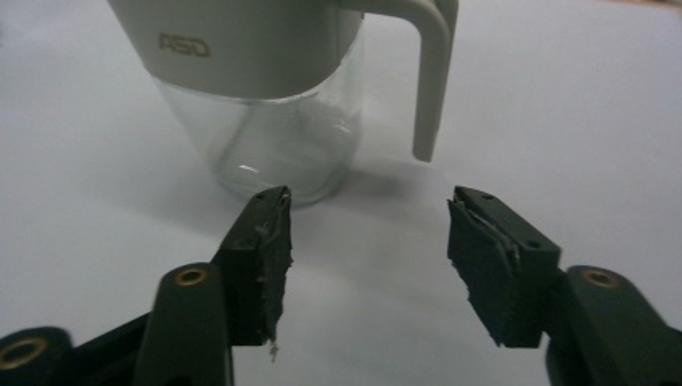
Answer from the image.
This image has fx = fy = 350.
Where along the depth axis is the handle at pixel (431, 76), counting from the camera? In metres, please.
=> 0.116m
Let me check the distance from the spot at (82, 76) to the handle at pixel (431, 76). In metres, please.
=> 0.230m
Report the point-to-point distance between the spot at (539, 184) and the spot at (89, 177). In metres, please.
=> 0.232m
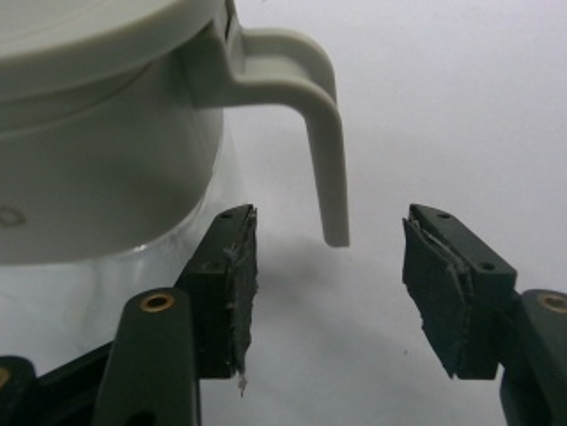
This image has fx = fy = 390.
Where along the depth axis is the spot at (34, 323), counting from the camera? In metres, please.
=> 0.156m
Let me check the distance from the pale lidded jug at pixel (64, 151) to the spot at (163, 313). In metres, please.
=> 0.032m
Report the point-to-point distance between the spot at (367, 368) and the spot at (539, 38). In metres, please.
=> 0.244m
